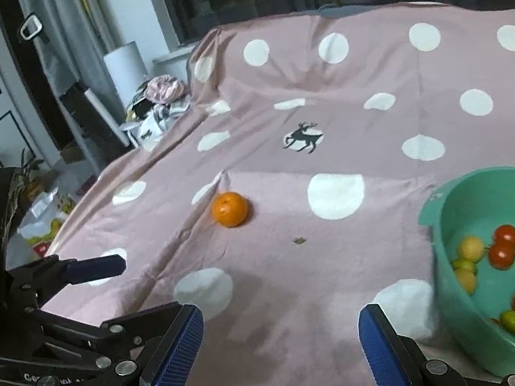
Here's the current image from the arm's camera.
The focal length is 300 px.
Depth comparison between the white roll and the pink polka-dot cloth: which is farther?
the white roll

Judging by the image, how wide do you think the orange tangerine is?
1.7 inches

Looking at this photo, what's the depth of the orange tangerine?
13.7 inches

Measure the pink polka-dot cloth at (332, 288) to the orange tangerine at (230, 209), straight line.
6.1 inches

